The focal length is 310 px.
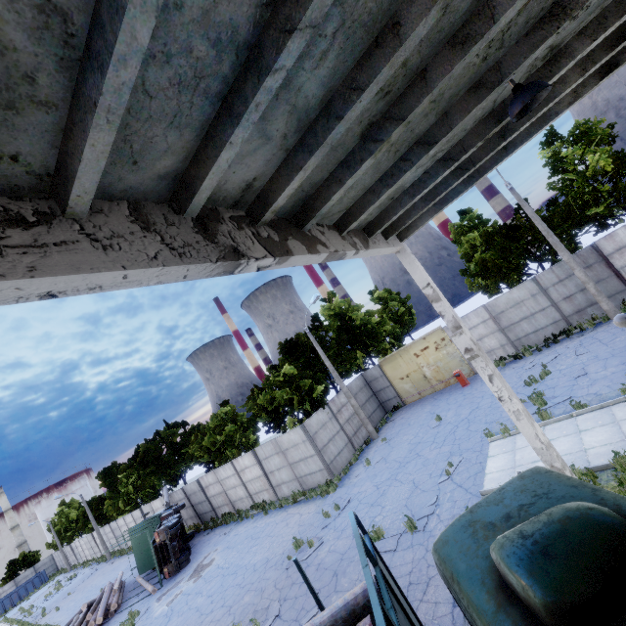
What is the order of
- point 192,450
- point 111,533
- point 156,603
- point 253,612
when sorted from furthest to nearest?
point 111,533, point 192,450, point 156,603, point 253,612

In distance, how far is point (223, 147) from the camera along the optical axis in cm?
289

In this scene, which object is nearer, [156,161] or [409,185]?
[156,161]

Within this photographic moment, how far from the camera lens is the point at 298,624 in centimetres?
938

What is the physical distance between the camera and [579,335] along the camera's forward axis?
54.6ft

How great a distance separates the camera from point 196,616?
1348cm

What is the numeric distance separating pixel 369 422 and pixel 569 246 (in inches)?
676

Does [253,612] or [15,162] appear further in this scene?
[253,612]

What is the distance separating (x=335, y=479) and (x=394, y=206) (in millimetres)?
16262

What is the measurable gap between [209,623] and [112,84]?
1740 centimetres

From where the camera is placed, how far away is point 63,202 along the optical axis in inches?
95.7

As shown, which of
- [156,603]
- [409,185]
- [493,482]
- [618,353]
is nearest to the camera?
[409,185]

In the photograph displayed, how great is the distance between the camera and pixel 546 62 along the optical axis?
16.3 ft

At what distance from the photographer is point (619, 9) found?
446 centimetres

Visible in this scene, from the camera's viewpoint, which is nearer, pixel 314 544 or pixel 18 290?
pixel 18 290

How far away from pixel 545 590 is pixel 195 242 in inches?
160

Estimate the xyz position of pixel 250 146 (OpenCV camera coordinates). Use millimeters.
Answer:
(-679, -1822, 3420)

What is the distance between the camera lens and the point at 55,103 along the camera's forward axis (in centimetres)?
203

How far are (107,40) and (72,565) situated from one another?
260 ft

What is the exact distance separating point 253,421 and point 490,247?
875 inches

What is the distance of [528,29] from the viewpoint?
4090mm

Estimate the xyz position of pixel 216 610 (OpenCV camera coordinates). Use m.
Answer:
(-3.97, 12.28, 12.91)

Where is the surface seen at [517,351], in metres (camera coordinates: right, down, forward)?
(12.65, 2.39, 19.33)
